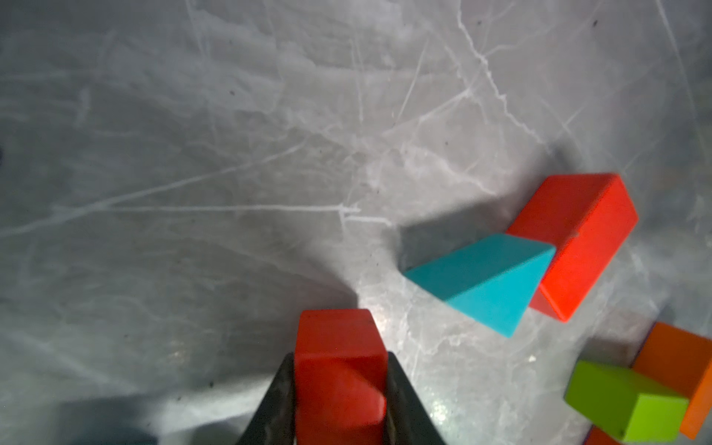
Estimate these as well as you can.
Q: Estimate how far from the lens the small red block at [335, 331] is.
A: In this image, the depth of the small red block at [335, 331] is roughly 8.6 cm.
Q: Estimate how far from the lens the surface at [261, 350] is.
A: In this image, the depth of the surface at [261, 350] is roughly 10.0 cm.
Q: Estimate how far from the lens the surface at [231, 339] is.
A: In this image, the depth of the surface at [231, 339] is roughly 9.6 cm.
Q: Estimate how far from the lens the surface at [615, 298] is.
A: In this image, the depth of the surface at [615, 298] is roughly 16.8 cm.
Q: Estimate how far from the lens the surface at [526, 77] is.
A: In this image, the depth of the surface at [526, 77] is roughly 12.2 cm.
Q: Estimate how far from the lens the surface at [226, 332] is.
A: In this image, the depth of the surface at [226, 332] is roughly 9.5 cm.
